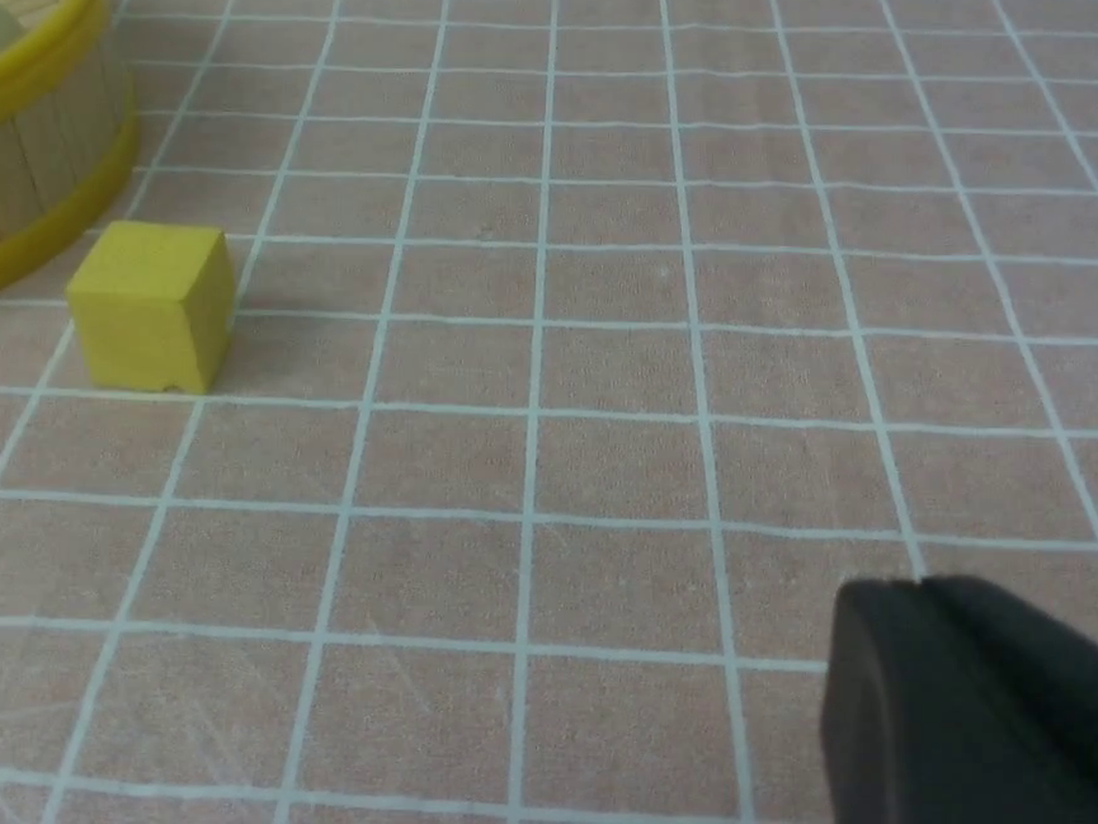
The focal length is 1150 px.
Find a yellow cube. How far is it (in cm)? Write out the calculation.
Pixel: (151, 307)
Opposite edges: (144, 391), (156, 224)
Span in the image = √((156 − 144)² + (391 − 224)²) = 167 px
Real span ≈ 4.9 cm
Distance from the camera = focal length × real span ÷ span in the image = 1150 × 4.9 ÷ 167 = 33.7 cm
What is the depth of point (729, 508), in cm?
29.6
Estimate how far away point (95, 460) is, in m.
0.319
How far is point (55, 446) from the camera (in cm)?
32.4
